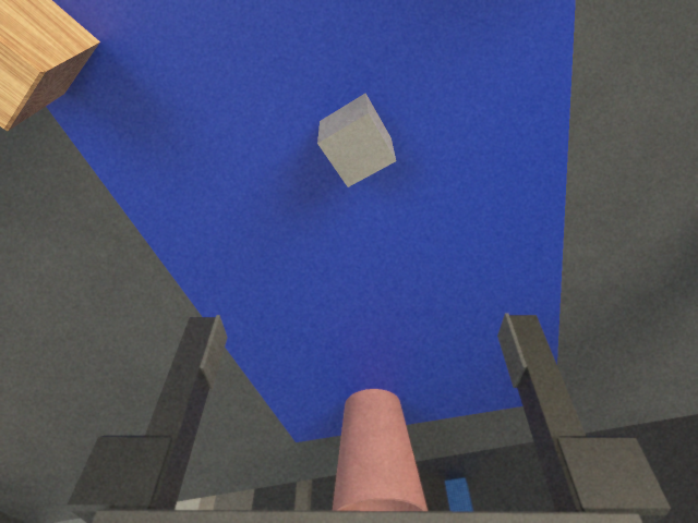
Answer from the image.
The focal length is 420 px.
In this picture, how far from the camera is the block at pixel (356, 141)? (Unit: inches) ~8.5 in
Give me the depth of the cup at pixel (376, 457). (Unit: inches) ~13.7 in
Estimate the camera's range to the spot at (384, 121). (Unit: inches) ~9.4 in
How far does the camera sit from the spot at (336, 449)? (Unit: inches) ~19.0 in
